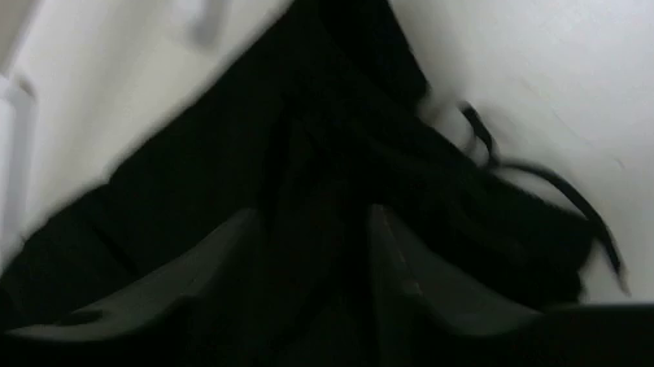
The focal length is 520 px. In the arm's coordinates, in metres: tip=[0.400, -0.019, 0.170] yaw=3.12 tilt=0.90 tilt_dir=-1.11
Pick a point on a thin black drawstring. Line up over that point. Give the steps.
Thin black drawstring: at (563, 186)
Going straight down, the gripper lands at: (444, 168)
Error right in the picture ≈ 0.049 m
Error up in the picture ≈ -0.011 m
Picture right, in the arm's axes = (cos(yaw), sin(yaw)) = (cos(3.12), sin(3.12)) = (-1.000, 0.022)
Picture up, in the arm's axes = (-sin(yaw), cos(yaw)) = (-0.022, -1.000)
Move = error right × picture right + error up × picture up = 0.049 × (-1.000, 0.022) + (-0.011) × (-0.022, -1.000) = (-0.049, 0.012) m
New position = tip + move = (0.400, -0.019) + (-0.049, 0.012) = (0.351, -0.007) m
Length of the move = √((-0.049)² + 0.012²) = 0.050 m
Lined up before moving (within 0.02 m)? 0.050 ≥ 0.02, so no
